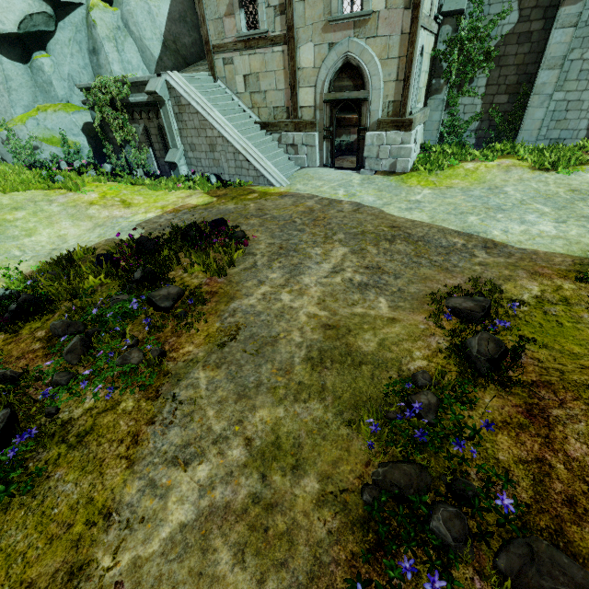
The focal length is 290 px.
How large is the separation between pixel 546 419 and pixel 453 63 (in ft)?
46.2

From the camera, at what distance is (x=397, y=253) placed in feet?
21.7

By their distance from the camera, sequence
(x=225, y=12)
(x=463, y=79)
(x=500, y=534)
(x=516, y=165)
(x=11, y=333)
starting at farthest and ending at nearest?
(x=463, y=79) → (x=225, y=12) → (x=516, y=165) → (x=11, y=333) → (x=500, y=534)

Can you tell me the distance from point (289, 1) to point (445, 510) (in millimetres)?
14156

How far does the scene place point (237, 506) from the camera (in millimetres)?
2730

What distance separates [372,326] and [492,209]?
243 inches

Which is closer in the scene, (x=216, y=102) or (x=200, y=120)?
(x=200, y=120)

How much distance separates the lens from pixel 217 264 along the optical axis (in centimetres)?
646

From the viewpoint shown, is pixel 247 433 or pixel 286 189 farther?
pixel 286 189

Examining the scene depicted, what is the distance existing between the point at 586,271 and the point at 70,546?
26.3ft

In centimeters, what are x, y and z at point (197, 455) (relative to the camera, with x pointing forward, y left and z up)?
(314, 104, -171)

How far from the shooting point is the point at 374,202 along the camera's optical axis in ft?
30.2

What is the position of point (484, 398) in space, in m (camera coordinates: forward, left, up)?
(3.39, -2.19, -1.19)

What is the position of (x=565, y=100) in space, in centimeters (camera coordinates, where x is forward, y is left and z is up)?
(1127, -1037, 741)

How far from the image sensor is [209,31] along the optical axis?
11961mm

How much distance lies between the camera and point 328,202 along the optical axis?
9.49 metres

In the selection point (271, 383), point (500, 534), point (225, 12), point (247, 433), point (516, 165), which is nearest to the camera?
point (500, 534)

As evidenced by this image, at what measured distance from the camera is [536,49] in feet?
36.2

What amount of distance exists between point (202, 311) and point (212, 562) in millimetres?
3492

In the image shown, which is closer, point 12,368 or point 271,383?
point 271,383

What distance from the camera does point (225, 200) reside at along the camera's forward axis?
10352mm

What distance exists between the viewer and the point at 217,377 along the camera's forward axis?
3.97m

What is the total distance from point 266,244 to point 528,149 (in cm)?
1126
